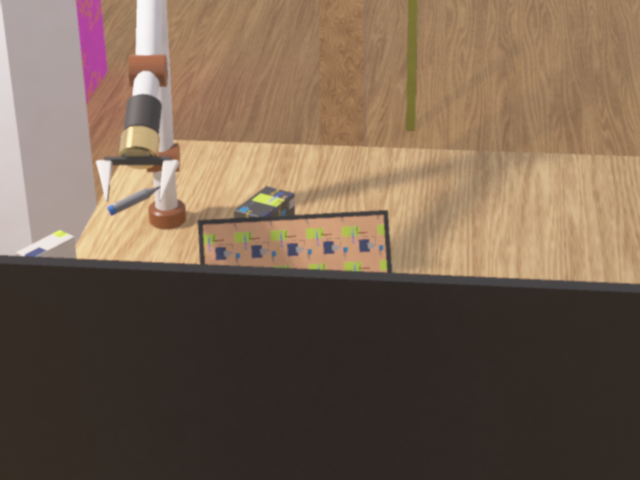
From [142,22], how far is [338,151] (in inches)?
27.93

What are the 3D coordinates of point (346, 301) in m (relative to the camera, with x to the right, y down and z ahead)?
(0.031, 0.072, 1.670)

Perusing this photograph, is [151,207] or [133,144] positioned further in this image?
[151,207]

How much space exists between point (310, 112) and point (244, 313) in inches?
143.30

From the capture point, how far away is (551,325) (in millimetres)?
1654

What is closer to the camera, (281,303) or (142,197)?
(281,303)

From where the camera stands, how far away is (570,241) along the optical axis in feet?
8.781

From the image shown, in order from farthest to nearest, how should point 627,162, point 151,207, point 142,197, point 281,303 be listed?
point 627,162 > point 151,207 > point 142,197 > point 281,303

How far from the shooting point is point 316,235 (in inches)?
94.80

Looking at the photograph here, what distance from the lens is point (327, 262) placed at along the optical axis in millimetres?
2404

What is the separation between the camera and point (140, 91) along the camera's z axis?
2.369 meters

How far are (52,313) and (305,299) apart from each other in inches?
12.34

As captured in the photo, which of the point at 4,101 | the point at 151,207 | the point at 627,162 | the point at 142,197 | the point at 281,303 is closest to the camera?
the point at 281,303

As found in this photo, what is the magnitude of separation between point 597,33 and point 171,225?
363.8 cm

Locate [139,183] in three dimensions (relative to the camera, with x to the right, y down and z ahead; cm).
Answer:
(-37.1, -11.6, 291.6)

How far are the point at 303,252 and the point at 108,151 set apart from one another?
2.732 m

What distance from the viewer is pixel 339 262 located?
240.5 cm

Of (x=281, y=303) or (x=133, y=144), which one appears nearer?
(x=281, y=303)

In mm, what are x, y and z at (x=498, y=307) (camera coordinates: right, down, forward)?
(208, 79, 1650)

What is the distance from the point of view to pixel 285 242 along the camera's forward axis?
240.3 cm

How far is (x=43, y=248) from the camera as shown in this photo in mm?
2324

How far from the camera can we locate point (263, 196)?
106.16 inches

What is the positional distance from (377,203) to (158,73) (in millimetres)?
616
